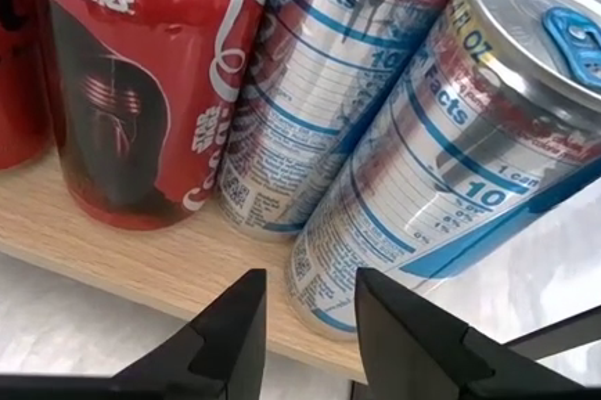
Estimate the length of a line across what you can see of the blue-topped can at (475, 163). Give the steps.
True span ≈ 5.1 cm
Opposite edges: (407, 69), (522, 227)
Span in pixels = √((522 − 407)² + (227 − 69)²) = 195 px
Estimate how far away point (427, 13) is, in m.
0.110
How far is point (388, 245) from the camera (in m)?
0.133
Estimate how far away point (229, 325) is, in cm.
7.4
